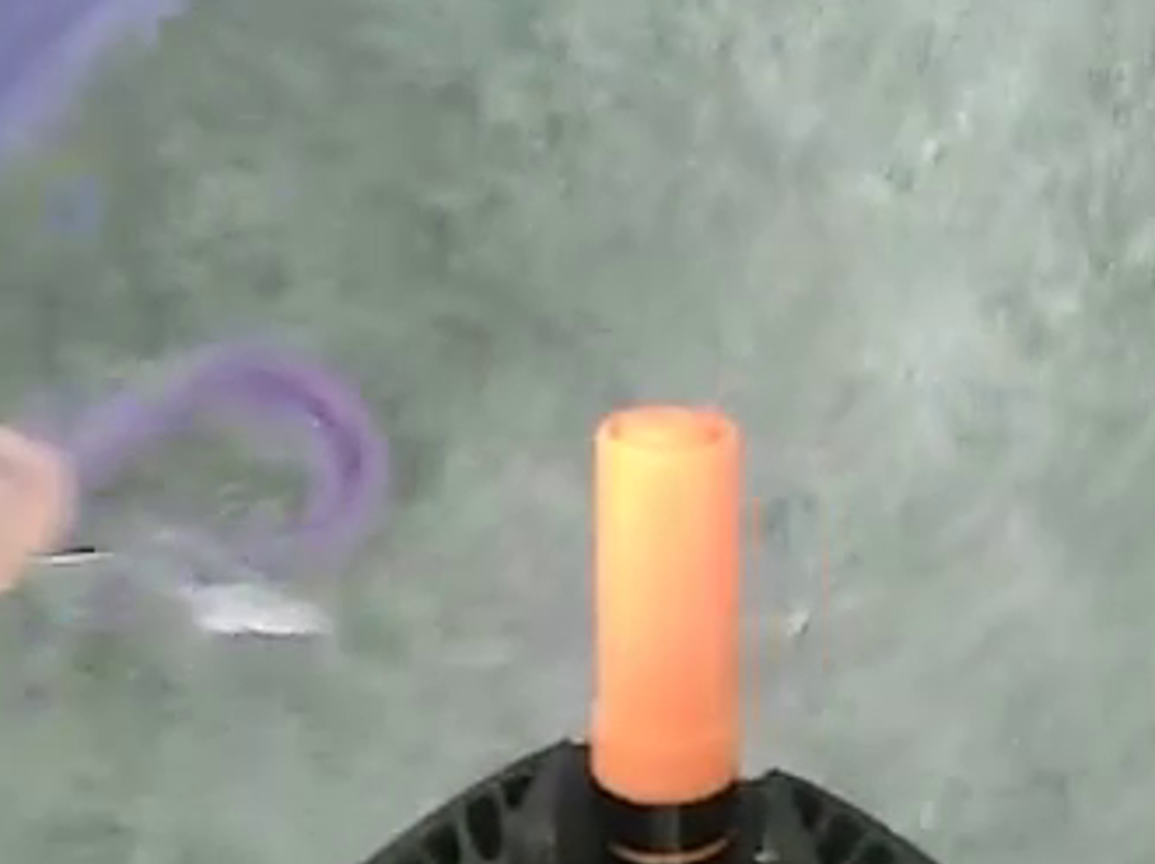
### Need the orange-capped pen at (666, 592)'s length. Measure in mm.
Around 32 millimeters, longest side.

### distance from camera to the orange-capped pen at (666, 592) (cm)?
I'd estimate 12 centimeters.

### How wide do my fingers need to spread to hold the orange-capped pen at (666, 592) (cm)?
I'd put it at 1 centimeter.

